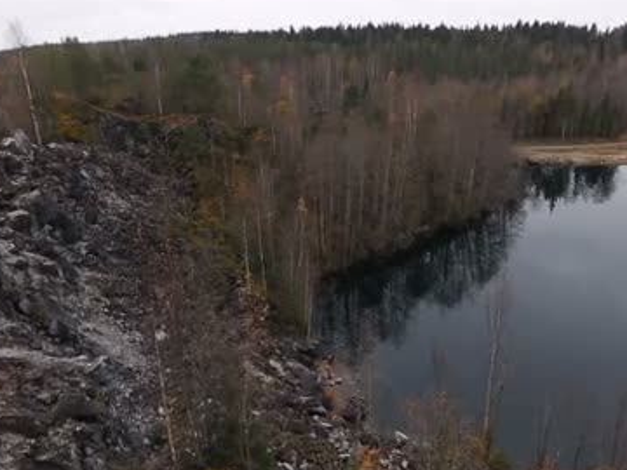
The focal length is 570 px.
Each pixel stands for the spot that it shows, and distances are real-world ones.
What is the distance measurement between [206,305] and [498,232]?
43.2m

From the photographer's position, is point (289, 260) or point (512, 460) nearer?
point (512, 460)

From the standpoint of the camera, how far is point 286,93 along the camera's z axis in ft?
245

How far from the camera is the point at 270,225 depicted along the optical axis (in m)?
40.3

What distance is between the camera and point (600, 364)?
34.6m

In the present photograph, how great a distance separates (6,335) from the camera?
934 inches

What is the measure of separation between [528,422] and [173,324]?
19.7 meters

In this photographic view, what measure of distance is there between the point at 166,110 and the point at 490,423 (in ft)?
165

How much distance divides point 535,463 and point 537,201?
179 ft

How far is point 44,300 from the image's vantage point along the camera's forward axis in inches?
1063

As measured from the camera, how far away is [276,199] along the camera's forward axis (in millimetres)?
44607

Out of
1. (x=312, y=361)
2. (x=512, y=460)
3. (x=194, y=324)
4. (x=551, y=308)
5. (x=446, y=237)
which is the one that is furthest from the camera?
(x=446, y=237)

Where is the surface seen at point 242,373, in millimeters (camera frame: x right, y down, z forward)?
(-2444, 4844, 20029)

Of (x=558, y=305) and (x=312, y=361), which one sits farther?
(x=558, y=305)

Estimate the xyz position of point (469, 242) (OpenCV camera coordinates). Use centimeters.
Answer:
(1609, 81, 5817)

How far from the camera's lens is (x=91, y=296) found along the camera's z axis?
102ft

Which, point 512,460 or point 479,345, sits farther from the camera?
point 479,345

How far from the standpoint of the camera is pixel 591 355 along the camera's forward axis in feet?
117

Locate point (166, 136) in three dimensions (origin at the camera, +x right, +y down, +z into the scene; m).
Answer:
(-14.38, -9.65, 56.91)

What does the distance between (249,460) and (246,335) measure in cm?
1211

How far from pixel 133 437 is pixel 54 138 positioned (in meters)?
39.3

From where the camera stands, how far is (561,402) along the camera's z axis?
3080 cm

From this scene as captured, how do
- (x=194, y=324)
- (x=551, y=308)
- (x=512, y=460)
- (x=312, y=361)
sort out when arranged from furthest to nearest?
(x=551, y=308), (x=312, y=361), (x=512, y=460), (x=194, y=324)
